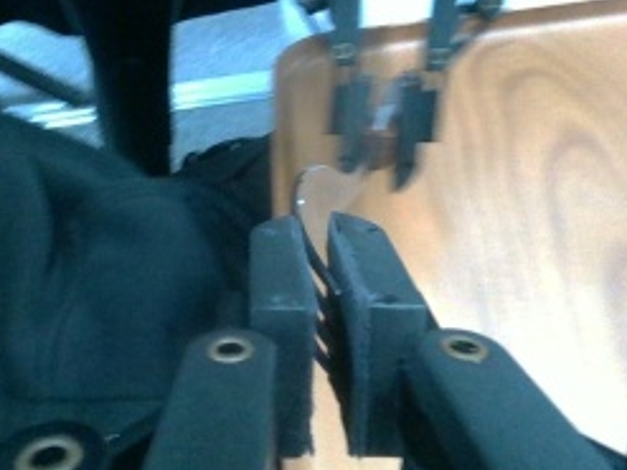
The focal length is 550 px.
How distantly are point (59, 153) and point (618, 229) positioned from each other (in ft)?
0.89

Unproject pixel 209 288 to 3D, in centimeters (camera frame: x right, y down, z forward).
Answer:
(-4.7, 2.4, 24.7)

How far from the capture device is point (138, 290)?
232 mm

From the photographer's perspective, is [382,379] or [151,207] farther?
[151,207]

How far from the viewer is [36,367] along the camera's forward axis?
0.20 metres

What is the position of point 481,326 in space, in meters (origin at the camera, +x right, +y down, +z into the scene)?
(0.065, 0.036, 0.224)

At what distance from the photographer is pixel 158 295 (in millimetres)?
233

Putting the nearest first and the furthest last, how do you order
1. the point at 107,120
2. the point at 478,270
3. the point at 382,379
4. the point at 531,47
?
1. the point at 382,379
2. the point at 478,270
3. the point at 531,47
4. the point at 107,120

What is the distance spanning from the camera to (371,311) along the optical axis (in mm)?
78

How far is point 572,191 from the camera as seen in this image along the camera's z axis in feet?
0.86

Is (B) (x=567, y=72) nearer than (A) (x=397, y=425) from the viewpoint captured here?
No

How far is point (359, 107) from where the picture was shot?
185 mm

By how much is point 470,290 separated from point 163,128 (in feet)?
1.18

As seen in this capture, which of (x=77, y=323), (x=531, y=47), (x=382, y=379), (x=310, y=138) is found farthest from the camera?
(x=531, y=47)

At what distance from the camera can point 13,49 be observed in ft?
5.04

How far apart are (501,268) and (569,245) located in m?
0.03

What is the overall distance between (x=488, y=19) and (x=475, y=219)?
0.09 metres

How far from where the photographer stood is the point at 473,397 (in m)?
0.06

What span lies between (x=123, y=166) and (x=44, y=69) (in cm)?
144.6

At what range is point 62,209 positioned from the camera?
267mm

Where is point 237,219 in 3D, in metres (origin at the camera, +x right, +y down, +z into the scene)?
(-0.044, -0.009, 0.311)

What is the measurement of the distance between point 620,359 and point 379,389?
16.9 centimetres

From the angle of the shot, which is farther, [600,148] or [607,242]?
[600,148]
